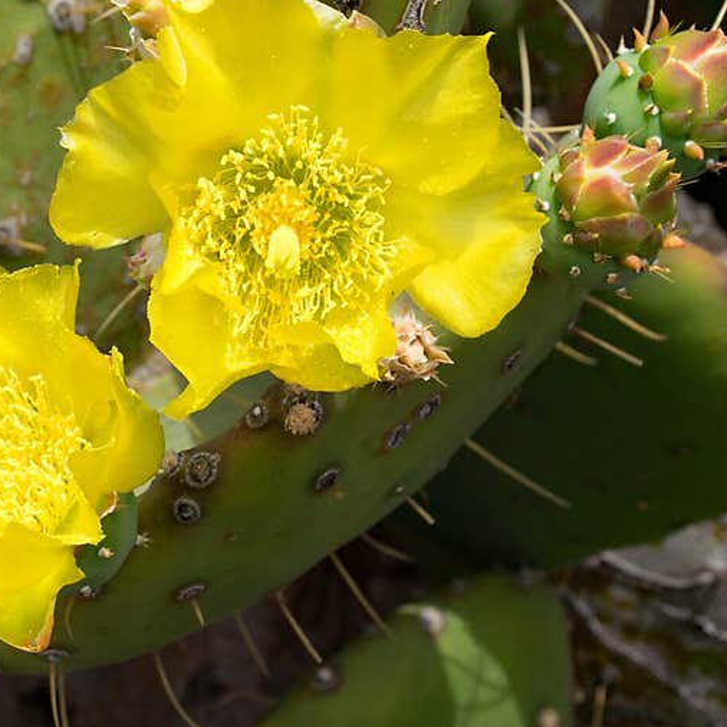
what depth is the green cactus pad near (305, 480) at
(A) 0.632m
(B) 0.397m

(B) 0.397m

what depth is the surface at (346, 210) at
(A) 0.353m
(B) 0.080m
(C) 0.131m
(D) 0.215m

(A) 0.353m

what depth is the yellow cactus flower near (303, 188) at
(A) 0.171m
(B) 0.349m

(B) 0.349m

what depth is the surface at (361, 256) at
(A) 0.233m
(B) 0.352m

(B) 0.352m

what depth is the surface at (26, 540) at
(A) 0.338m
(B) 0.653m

(A) 0.338m

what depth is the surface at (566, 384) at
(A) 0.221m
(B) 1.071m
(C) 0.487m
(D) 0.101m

(C) 0.487m

